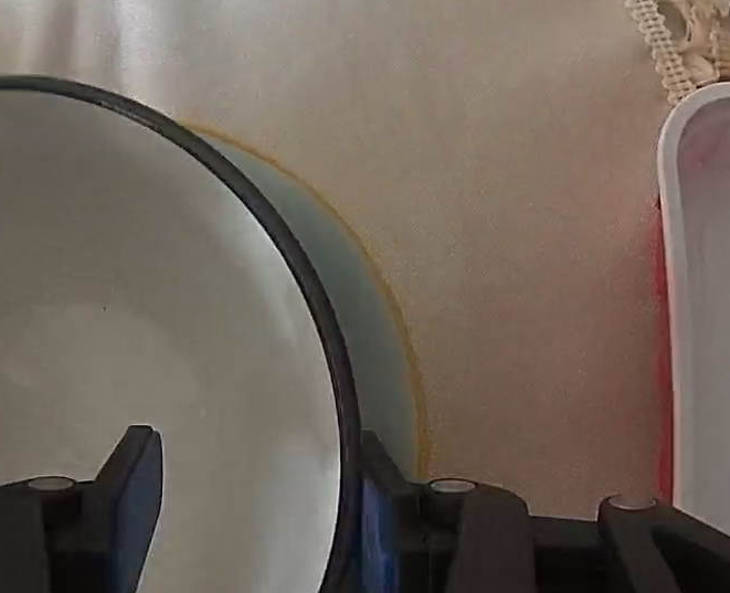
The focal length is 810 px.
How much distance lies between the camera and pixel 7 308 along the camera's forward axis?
0.152 m

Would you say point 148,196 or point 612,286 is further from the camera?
point 612,286

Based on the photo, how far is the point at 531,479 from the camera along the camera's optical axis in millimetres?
223

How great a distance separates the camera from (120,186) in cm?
14.0

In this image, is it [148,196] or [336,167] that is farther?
[336,167]

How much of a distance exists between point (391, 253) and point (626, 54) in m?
0.106

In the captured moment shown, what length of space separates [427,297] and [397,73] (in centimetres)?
7.6

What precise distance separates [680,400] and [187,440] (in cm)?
12.0

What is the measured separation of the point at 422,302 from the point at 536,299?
0.110 feet

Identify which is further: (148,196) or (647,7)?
(647,7)

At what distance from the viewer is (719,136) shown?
222 millimetres

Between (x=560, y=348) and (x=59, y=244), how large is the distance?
0.145 meters

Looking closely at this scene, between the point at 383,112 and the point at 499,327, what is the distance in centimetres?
7.8

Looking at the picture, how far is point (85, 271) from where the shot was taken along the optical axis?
5.87 inches

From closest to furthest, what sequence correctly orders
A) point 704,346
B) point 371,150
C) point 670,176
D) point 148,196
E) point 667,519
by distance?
point 667,519 < point 148,196 < point 670,176 < point 704,346 < point 371,150

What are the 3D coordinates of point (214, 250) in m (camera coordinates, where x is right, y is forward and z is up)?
(-0.026, 0.139, 0.008)

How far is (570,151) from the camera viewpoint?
25.0cm

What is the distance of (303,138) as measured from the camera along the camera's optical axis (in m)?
0.257

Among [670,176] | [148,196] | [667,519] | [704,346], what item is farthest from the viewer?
[704,346]

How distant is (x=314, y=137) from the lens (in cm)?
25.7

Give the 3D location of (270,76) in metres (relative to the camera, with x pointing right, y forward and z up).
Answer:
(-0.030, 0.264, 0.072)

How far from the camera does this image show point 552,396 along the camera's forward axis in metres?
0.230

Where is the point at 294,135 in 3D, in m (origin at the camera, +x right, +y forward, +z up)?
(-0.022, 0.257, 0.051)
